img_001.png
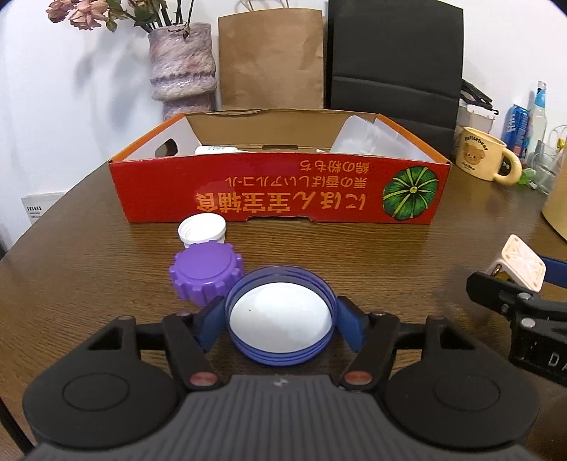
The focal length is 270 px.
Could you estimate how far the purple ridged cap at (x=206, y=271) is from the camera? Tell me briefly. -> About 0.173 meters from the camera.
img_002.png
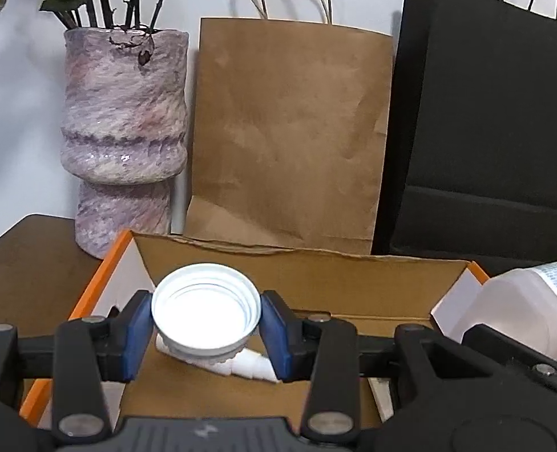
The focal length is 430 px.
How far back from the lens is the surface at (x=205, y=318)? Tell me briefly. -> The surface at (x=205, y=318) sits about 0.142 meters away.
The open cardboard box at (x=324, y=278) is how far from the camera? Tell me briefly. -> Somewhere near 0.387 meters.
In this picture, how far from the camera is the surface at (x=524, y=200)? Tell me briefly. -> Around 0.408 meters.
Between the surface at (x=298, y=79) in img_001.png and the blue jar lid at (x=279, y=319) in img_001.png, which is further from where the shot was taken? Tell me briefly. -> It would be the surface at (x=298, y=79) in img_001.png.
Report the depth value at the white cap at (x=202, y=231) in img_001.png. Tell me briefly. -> Roughly 0.213 meters from the viewpoint.
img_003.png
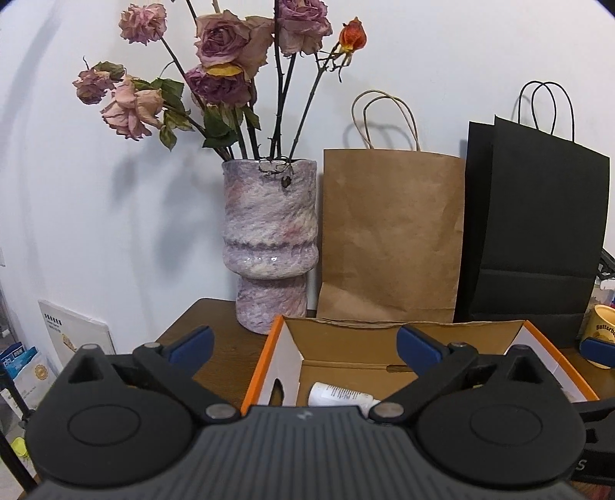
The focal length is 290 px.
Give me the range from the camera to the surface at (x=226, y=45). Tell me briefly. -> Estimated at 0.200 meters.
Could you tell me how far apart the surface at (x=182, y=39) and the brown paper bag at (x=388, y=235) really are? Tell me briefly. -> I'd say 0.505 meters.
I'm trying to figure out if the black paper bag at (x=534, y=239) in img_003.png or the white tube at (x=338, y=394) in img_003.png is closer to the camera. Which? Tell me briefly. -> Pretty sure it's the white tube.
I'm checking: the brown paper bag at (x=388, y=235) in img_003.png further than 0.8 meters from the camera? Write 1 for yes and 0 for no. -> 0
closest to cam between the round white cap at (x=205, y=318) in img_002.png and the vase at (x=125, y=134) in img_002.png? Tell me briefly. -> Should be the round white cap.
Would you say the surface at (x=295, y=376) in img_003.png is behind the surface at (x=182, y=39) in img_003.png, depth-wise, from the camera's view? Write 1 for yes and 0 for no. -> 0
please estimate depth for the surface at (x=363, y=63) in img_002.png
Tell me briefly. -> It's roughly 0.406 meters from the lens.
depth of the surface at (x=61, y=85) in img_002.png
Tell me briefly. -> It's 0.461 meters away.
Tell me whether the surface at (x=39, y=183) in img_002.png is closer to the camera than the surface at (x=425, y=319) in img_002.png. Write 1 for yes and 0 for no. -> 0
